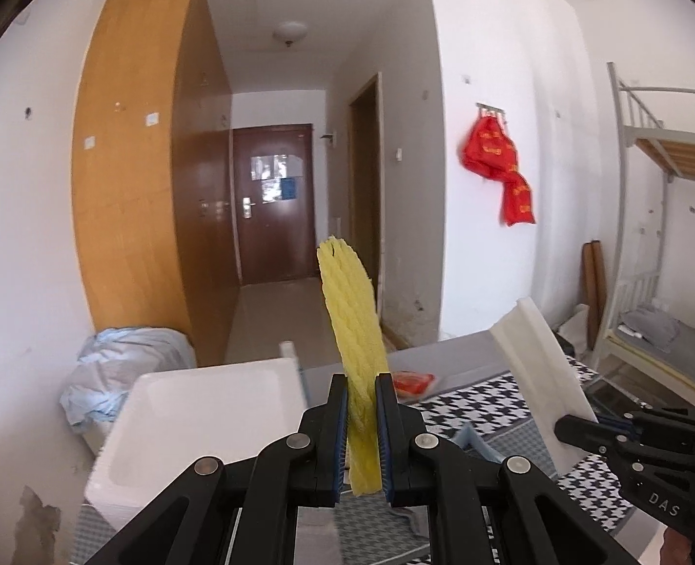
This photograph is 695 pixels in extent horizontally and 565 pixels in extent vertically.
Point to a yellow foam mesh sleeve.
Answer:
(354, 356)

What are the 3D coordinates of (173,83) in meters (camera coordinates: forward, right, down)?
(0.974, -0.792, -0.919)

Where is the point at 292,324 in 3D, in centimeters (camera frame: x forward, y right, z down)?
(256.6, -48.3, 36.1)

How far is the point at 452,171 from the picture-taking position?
133.8 cm

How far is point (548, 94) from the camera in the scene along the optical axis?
135.8cm

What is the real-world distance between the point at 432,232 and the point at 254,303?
2200 millimetres

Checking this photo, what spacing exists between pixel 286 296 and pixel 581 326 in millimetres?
2895

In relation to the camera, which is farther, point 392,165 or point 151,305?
point 392,165

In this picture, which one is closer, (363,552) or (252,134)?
(363,552)

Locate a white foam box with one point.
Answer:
(197,425)

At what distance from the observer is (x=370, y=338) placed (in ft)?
0.39

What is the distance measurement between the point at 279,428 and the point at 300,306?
2.80m

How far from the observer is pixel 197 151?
1.60m

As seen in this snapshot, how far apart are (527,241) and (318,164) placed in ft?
9.29

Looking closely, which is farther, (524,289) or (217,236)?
(217,236)

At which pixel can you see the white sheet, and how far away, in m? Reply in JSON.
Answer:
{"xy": [537, 376], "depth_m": 0.156}

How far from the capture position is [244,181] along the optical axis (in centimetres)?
345.7

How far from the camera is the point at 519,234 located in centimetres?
154.5

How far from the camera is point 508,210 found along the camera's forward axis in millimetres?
1421

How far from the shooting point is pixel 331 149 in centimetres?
333.6
